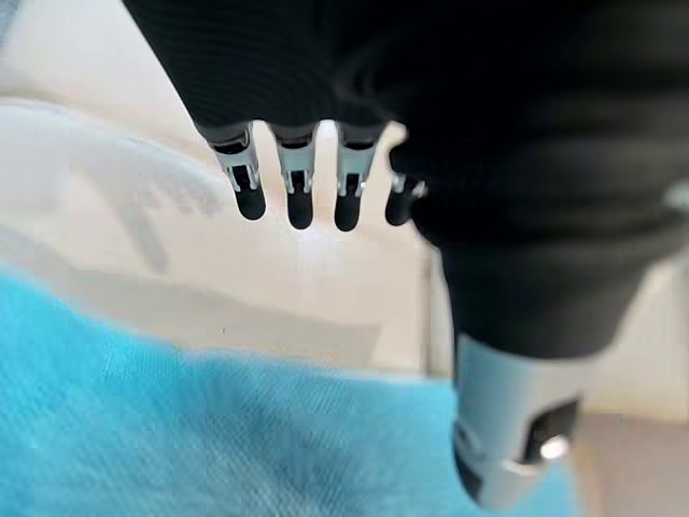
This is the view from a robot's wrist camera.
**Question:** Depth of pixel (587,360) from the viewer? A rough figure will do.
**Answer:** That's 62mm.

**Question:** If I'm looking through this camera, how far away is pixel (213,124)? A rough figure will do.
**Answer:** About 100mm from the camera.

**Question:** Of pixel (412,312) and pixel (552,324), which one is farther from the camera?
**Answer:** Pixel (412,312) is further away.

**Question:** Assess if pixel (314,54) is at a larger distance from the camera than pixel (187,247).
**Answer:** no

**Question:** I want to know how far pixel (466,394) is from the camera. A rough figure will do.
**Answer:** Around 76mm.

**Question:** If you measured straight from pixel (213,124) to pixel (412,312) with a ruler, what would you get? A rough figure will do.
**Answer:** My estimate is 359mm.

